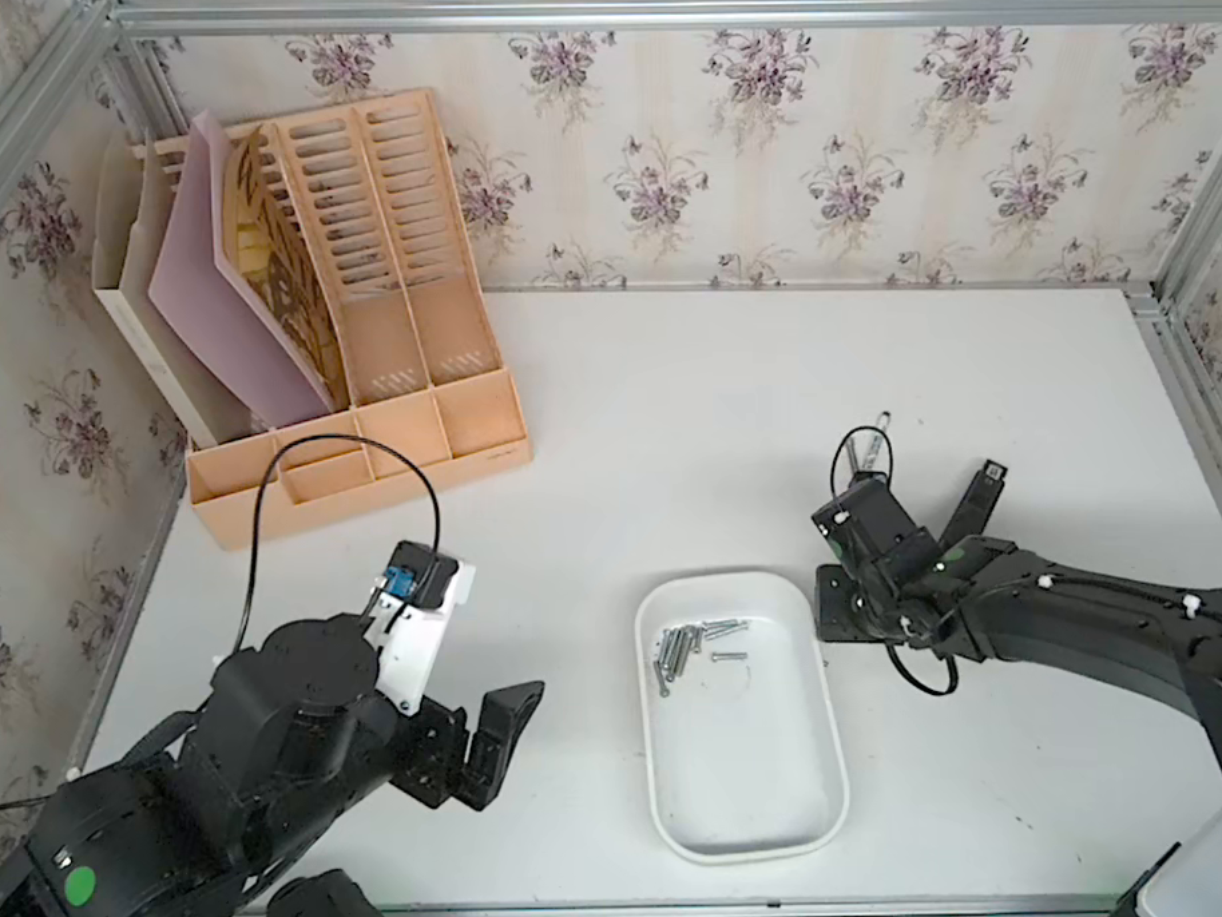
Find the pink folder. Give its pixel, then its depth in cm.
(185, 274), 83.9 cm
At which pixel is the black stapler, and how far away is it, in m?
(988, 483), 1.012 m
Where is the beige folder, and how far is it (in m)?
(137, 185), 0.886 m
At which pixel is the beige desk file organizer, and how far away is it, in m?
(356, 218), 1.112 m
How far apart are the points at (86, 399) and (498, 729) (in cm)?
64.4
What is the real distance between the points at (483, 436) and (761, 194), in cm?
43.6
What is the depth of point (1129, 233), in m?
1.224
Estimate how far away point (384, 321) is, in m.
1.185
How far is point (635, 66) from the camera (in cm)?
105.0
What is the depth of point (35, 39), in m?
0.877
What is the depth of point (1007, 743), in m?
0.872
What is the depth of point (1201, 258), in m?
1.217
